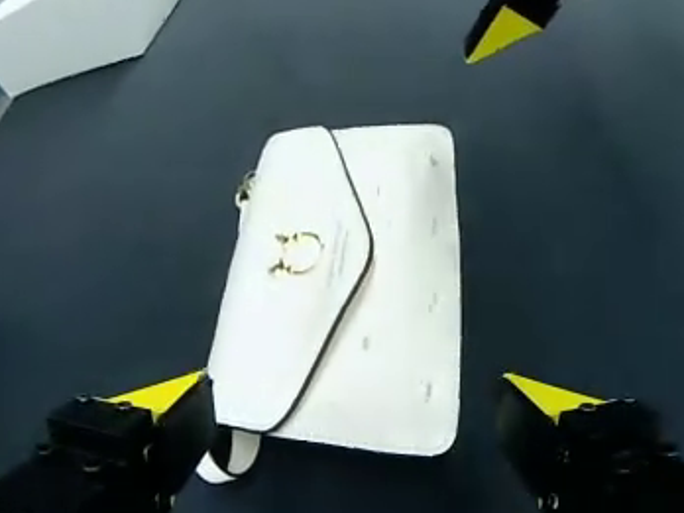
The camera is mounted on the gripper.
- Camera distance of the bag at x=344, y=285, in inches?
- 8.7 in
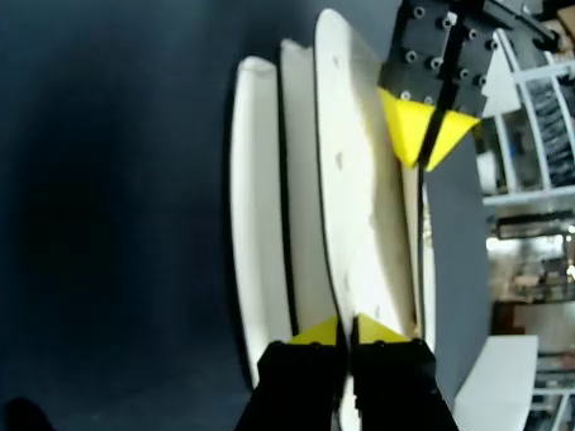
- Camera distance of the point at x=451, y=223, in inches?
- 13.7 in
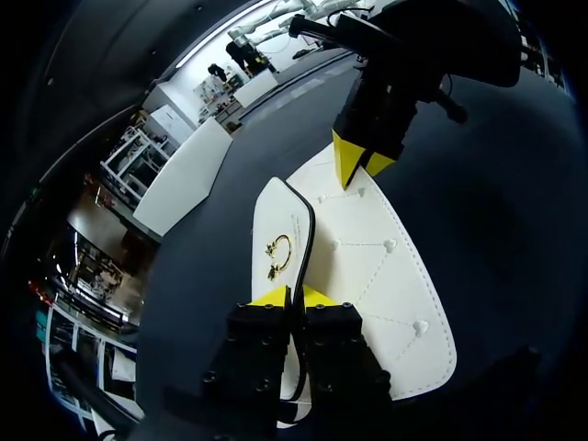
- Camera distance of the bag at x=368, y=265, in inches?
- 4.0 in
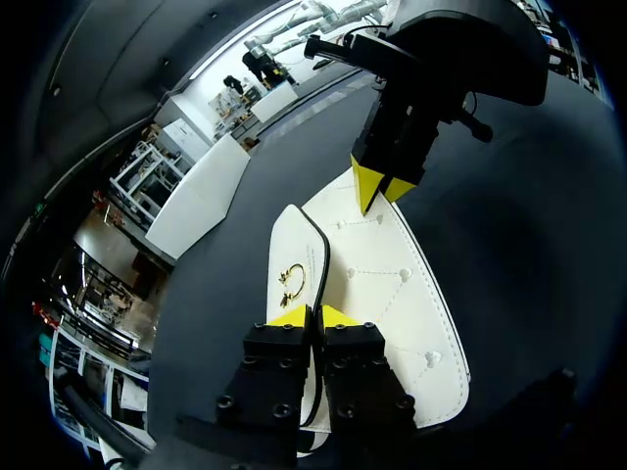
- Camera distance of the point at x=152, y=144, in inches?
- 131.5 in
